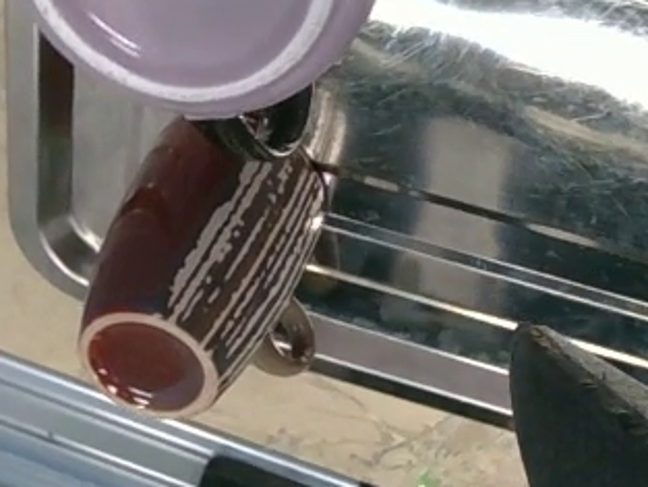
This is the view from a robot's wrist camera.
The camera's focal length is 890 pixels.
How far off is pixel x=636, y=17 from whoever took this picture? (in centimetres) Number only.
25
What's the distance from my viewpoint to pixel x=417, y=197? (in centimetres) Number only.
30
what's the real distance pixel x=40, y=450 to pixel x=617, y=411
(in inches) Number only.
15
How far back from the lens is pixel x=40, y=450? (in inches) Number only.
17
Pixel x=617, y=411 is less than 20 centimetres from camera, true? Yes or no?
Yes
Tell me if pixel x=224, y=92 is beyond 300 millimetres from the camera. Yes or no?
No
